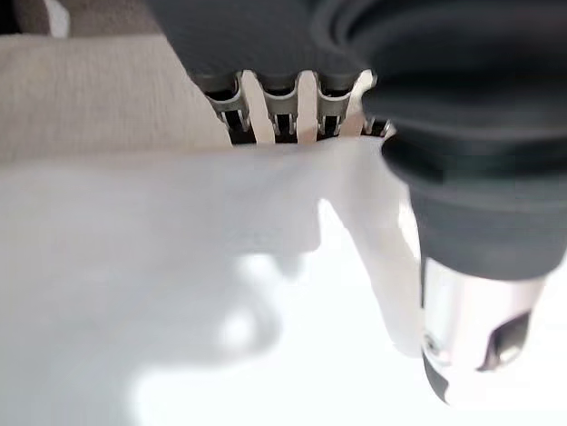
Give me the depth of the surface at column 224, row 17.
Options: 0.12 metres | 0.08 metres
0.08 metres
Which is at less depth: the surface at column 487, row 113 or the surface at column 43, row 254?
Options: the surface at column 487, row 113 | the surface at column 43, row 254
the surface at column 487, row 113
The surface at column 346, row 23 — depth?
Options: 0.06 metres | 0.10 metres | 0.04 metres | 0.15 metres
0.06 metres
